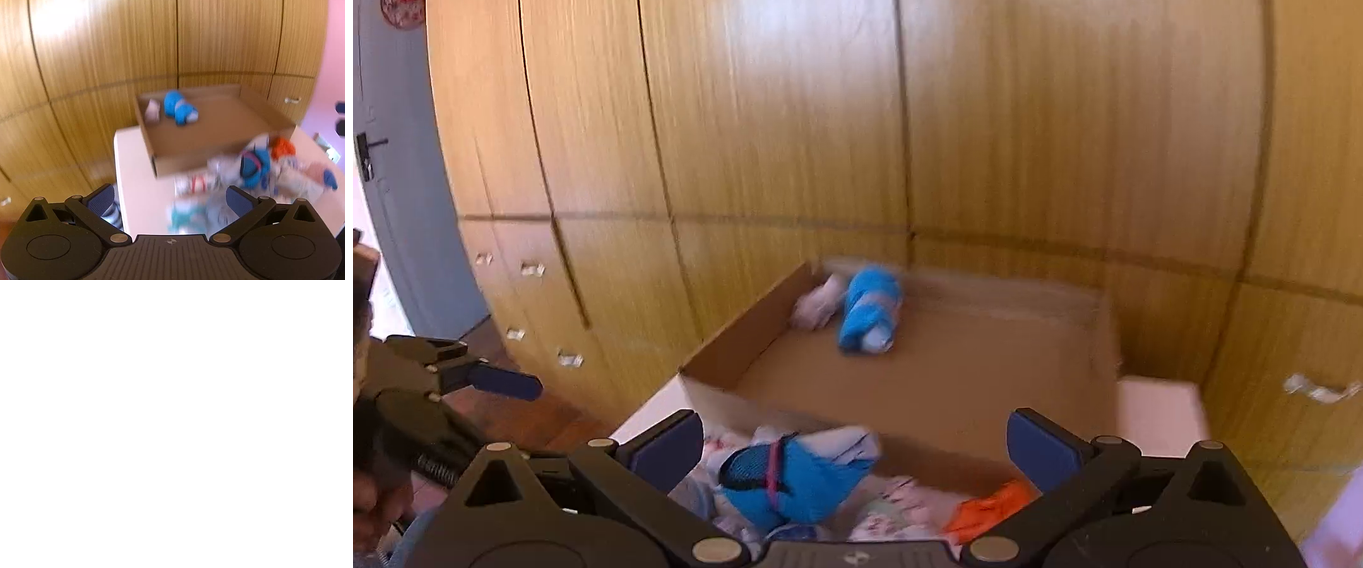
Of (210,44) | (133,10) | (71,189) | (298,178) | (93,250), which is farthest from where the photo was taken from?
(71,189)

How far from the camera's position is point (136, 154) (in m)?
0.32

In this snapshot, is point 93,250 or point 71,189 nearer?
point 93,250

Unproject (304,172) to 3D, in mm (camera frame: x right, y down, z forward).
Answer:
(224, 53, 226)

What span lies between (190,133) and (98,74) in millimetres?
252

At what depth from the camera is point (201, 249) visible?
2.06 inches

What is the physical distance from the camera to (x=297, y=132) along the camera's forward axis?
1.199 feet

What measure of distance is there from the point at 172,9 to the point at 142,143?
0.993 ft

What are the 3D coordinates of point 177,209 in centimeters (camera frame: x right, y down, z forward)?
(0.7, 8.4, 19.8)

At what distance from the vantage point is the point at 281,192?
8.26 inches

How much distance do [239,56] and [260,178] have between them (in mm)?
354

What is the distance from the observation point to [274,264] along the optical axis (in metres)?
0.04

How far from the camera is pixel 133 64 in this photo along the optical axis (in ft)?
1.22

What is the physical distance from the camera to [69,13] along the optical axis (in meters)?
0.24

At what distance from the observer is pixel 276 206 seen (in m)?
0.08

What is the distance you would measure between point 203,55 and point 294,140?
0.31 meters

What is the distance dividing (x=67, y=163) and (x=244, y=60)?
0.63 m

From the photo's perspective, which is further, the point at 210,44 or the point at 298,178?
the point at 210,44

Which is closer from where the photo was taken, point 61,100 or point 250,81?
point 61,100

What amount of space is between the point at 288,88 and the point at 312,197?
512mm

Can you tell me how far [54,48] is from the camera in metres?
0.28

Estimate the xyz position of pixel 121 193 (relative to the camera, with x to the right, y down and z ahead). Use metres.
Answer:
(-0.080, 0.085, 0.256)

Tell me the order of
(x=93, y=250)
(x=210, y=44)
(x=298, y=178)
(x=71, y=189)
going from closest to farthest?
(x=93, y=250), (x=298, y=178), (x=210, y=44), (x=71, y=189)
